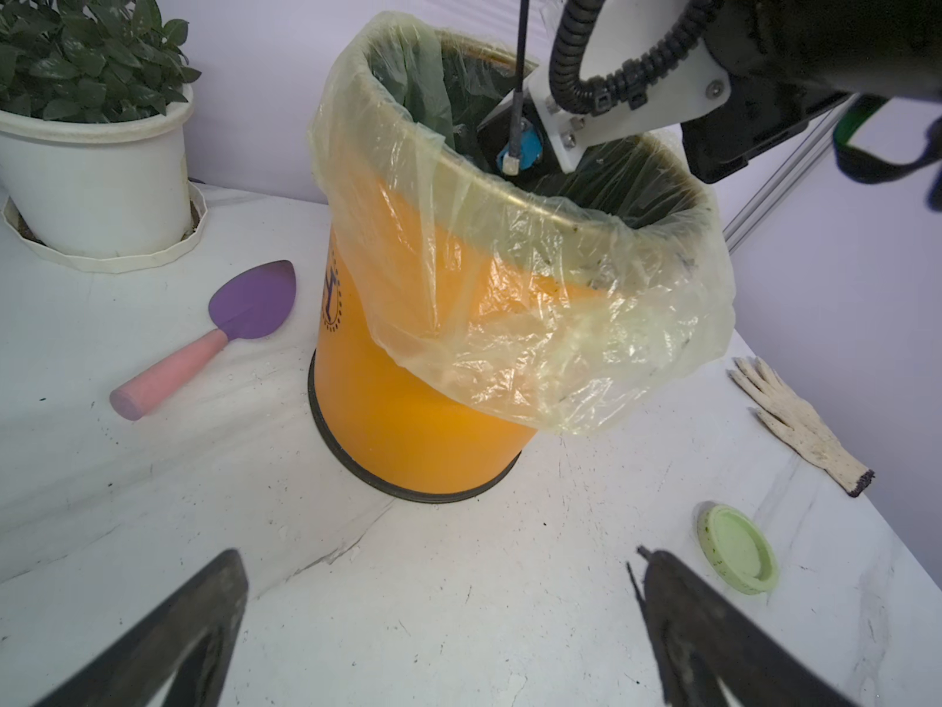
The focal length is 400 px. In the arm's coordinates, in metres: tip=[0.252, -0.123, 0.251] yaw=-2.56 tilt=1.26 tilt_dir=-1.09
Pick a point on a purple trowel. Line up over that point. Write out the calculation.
Purple trowel: pixel (251, 305)
Going straight down, the gripper lands at: (335, 693)
Error right in the picture ≈ -0.145 m
Error up in the picture ≈ 0.281 m
Picture right, in the arm's axes = (cos(yaw), sin(yaw)) = (cos(-2.56), sin(-2.56)) = (-0.836, -0.549)
Picture up, in the arm's axes = (-sin(yaw), cos(yaw)) = (0.549, -0.836)
Move = error right × picture right + error up × picture up = -0.145 × (-0.836, -0.549) + 0.281 × (0.549, -0.836) = (0.275, -0.155) m
Goal = tip + move = (0.252, -0.123) + (0.275, -0.155) = (0.527, -0.278) m
Distance to move = √(0.275² + (-0.155)²) = 0.316 m
Already lined up (within 0.02 m)? 0.316 ≥ 0.02, so no
